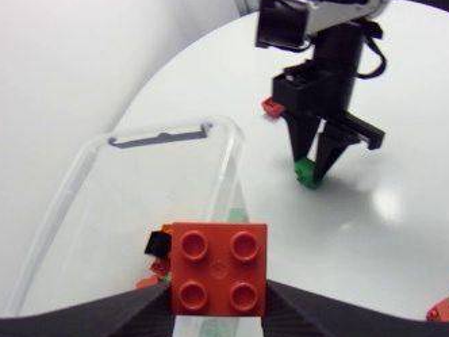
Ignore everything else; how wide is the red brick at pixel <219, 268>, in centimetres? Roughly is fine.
Width-wise, the red brick at pixel <219, 268> comes in at 3 cm.
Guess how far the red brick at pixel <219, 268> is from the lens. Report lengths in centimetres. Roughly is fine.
In this image, the depth of the red brick at pixel <219, 268> is roughly 10 cm.
